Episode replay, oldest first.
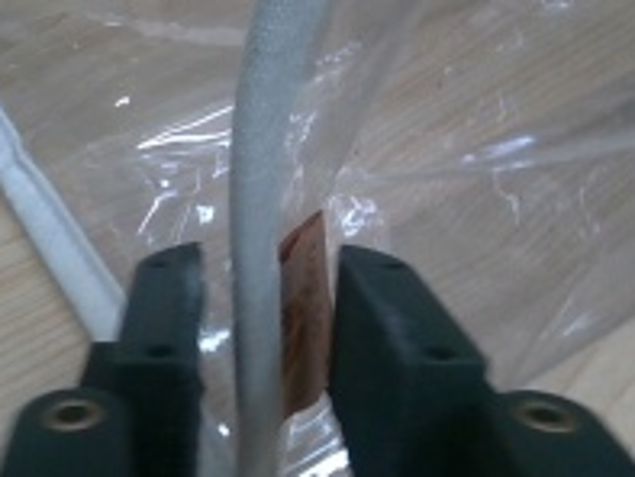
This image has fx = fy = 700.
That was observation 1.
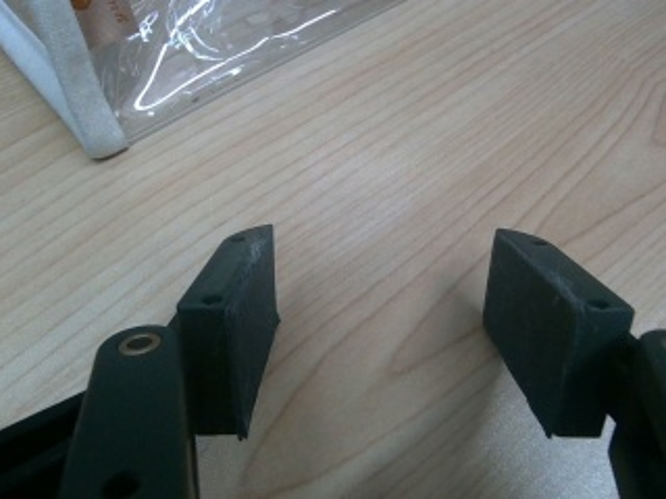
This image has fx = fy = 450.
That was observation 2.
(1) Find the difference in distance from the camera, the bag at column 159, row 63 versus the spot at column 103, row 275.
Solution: About 3.6 cm.
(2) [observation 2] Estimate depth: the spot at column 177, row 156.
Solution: About 13.3 cm.
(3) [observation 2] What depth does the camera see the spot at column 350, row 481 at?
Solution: About 9.1 cm.
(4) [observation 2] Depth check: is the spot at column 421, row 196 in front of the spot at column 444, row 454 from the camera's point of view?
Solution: No.
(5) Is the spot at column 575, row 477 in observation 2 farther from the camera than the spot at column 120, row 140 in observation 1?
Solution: No.
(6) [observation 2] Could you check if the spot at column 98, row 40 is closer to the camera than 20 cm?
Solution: Yes.
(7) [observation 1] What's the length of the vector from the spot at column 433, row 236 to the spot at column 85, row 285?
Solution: About 8.2 cm.
